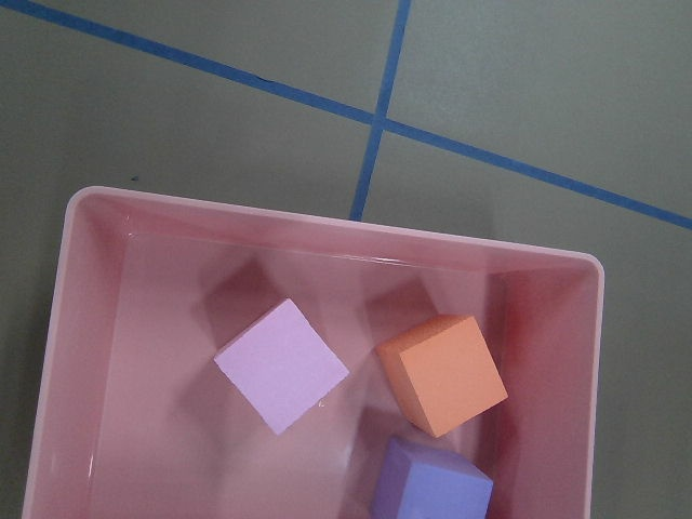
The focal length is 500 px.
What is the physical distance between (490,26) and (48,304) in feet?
1.361

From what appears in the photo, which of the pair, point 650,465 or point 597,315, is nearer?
point 597,315

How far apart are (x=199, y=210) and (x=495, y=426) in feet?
0.956

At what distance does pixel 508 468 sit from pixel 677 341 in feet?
0.682

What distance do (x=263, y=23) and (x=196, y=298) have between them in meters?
0.220

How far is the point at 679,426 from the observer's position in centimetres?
45.4

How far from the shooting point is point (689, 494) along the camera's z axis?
0.453 metres

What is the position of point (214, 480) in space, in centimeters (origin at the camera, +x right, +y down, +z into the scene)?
(-9.4, 15.8, 36.1)

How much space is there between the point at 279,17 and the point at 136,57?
11.3cm

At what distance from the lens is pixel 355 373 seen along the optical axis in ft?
1.273

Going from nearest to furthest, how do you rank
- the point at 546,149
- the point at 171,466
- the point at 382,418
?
1. the point at 171,466
2. the point at 382,418
3. the point at 546,149

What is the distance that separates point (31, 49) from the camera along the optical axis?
35.5 cm

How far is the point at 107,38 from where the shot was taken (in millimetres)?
366

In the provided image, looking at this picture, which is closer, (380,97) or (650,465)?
(380,97)

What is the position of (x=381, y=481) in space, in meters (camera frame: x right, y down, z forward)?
(0.026, 0.165, 0.377)

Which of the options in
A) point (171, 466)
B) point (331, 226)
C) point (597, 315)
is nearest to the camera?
point (331, 226)

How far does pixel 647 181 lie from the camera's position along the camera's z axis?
460 mm

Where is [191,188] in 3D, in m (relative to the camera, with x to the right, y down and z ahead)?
(-0.115, -0.054, 0.374)

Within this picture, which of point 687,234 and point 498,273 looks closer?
point 498,273

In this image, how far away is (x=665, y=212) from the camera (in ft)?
1.518

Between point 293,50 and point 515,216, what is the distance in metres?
0.229

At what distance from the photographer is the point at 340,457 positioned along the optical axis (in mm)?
381

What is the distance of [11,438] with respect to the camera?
1.112ft
